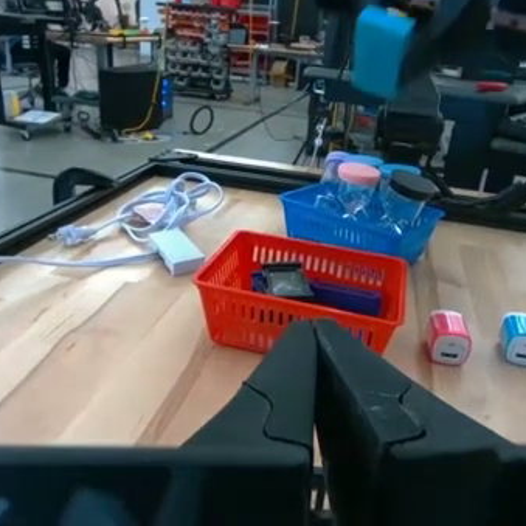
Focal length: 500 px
If the robot picked up the blue block at x=384, y=30, which way would it have to carry it in the image to reach the blue tray at x=318, y=225, down or up?
down
Hey, can you tell me if the blue block at x=384, y=30 is wider than 1 cm?
Yes
what sideways direction should the blue block at x=384, y=30 move in to be centred in the image horizontally?
left
Tell me whether the blue tray at x=318, y=225 has to head closer to the camera or farther from the camera to reach the blue block at x=384, y=30.
closer
